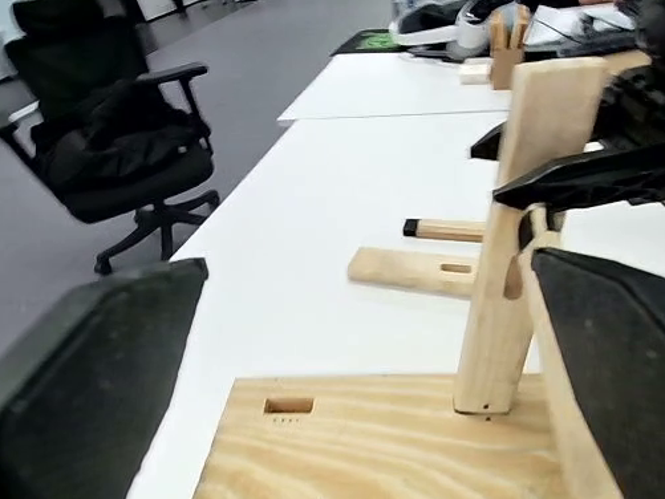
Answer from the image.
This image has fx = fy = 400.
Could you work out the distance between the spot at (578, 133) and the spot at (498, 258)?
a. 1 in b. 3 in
b.

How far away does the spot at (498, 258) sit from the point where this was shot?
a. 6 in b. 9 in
b.

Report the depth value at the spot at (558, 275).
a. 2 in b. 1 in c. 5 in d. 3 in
d.

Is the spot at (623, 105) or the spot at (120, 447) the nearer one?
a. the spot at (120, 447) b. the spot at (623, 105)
a.

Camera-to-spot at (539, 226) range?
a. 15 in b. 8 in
b.

